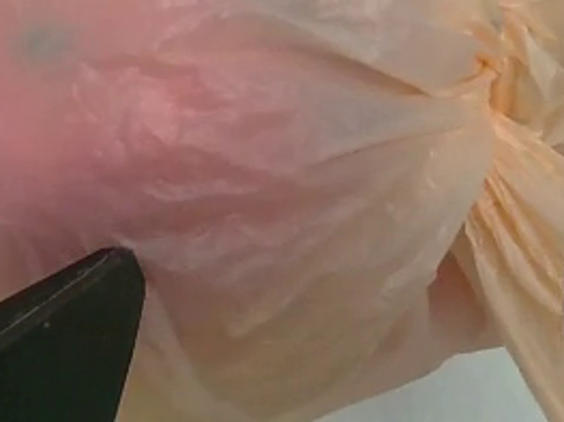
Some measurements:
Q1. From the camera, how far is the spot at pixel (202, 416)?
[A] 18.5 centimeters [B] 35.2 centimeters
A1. [A] 18.5 centimeters

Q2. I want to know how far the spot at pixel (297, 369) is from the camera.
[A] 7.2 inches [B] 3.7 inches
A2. [A] 7.2 inches

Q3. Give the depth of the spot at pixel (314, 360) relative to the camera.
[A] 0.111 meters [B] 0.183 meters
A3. [B] 0.183 meters

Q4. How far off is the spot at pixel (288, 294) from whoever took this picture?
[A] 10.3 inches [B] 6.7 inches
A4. [B] 6.7 inches

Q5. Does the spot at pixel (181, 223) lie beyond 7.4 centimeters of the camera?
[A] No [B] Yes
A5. [B] Yes

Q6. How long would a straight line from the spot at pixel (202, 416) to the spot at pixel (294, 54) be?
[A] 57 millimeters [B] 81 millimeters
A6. [B] 81 millimeters

